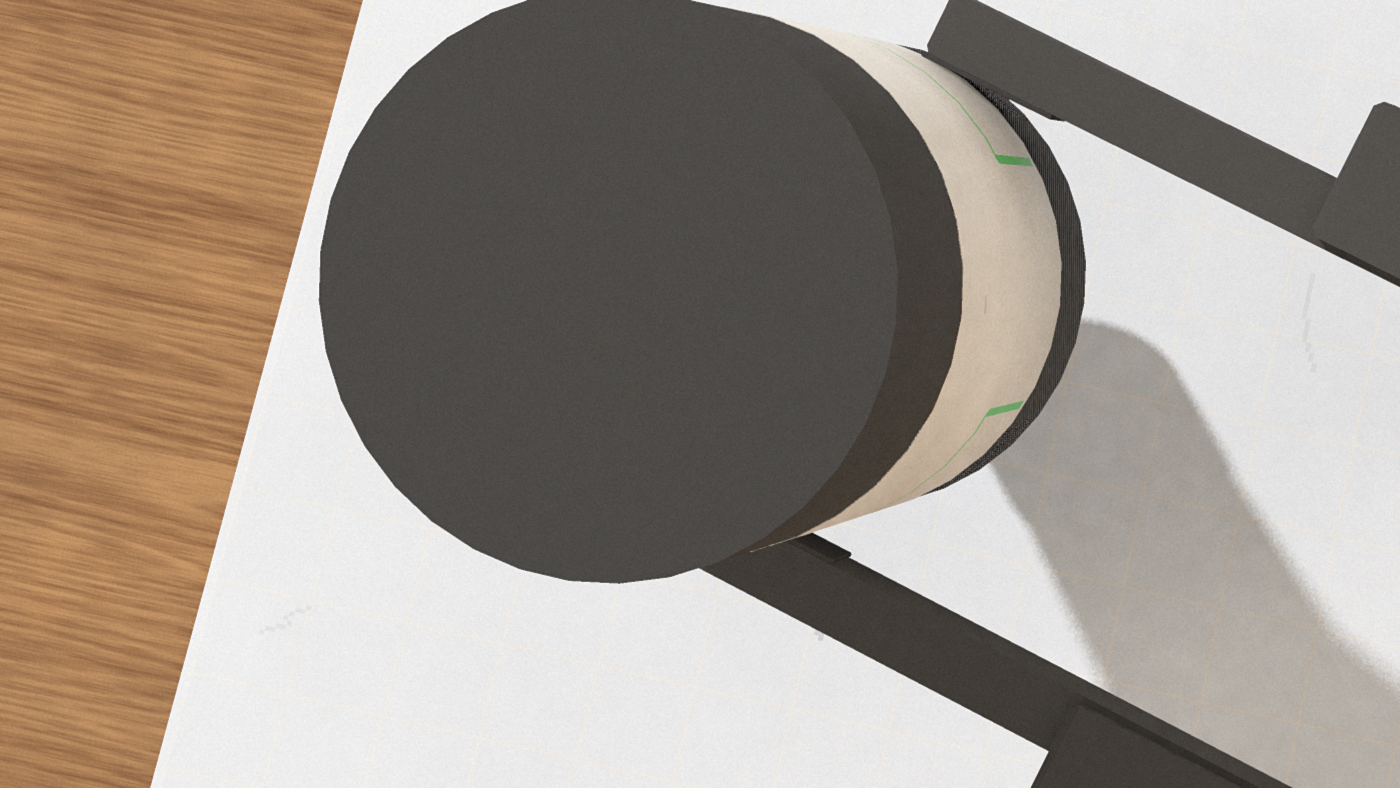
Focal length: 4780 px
Weighing the bottle near column 688, row 283 against the surface at column 884, row 525 for camera distance, the nearer is the bottle near column 688, row 283.
Weighing the surface at column 1000, row 318 against the surface at column 1213, row 555 for camera distance, the nearer is the surface at column 1000, row 318.
Weighing the surface at column 235, row 384 against the surface at column 477, row 163 for camera distance, the nearer is the surface at column 477, row 163.
Weighing the surface at column 932, row 658 against the surface at column 57, row 17 for camera distance, the nearer is the surface at column 932, row 658.
From the bottle near column 688, row 283 to the surface at column 884, row 525 it is 9.6 in.
